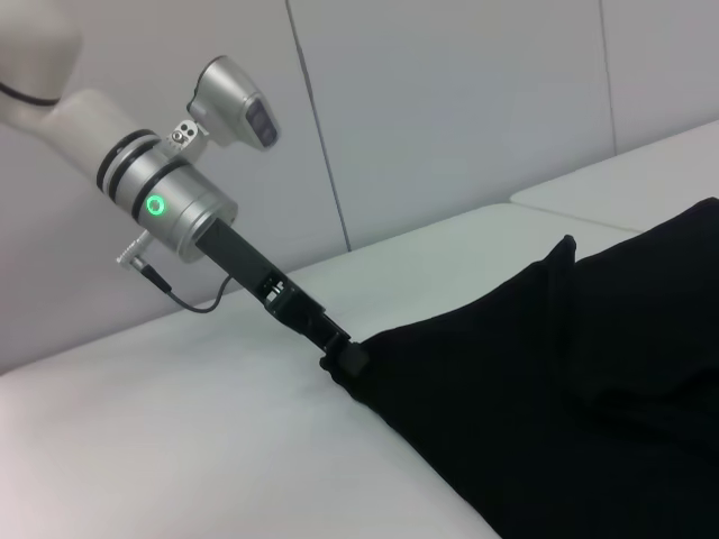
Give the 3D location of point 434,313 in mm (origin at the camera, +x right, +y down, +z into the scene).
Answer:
(56, 36, 566)

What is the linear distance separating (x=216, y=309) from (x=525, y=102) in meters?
0.460

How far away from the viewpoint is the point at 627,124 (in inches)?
36.34

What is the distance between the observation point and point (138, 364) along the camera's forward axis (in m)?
0.618

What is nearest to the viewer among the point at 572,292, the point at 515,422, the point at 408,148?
the point at 515,422

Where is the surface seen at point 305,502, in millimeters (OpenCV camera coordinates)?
(-34, 127, 374)

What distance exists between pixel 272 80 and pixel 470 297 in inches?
13.26

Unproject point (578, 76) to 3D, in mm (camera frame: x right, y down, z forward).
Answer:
(269, -248, 876)

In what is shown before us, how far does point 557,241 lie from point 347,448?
344 mm

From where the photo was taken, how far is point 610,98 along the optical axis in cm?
90.2

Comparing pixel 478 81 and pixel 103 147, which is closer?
pixel 103 147

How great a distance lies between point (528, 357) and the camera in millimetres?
447

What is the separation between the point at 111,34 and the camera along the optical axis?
671 mm

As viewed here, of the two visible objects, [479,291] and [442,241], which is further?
[442,241]

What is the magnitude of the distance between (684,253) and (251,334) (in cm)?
37.7

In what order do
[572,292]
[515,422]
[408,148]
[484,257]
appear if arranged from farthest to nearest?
[408,148], [484,257], [572,292], [515,422]

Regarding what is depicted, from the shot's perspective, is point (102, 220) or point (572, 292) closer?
point (572, 292)

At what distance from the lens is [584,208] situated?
29.04 inches

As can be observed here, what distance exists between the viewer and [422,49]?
31.18 inches

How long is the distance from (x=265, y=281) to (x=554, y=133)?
1.857 ft

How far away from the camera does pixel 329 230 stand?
2.657 ft

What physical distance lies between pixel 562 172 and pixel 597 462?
2.056ft

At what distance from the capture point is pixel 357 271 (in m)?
0.719
